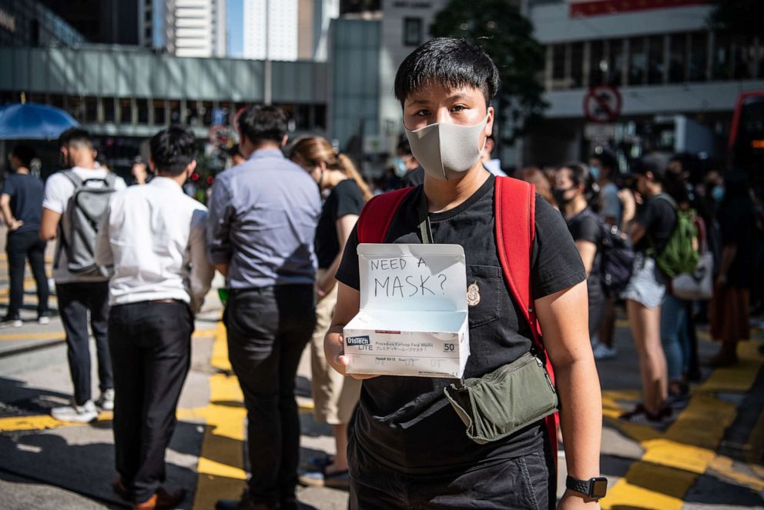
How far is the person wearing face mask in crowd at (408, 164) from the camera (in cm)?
433.2
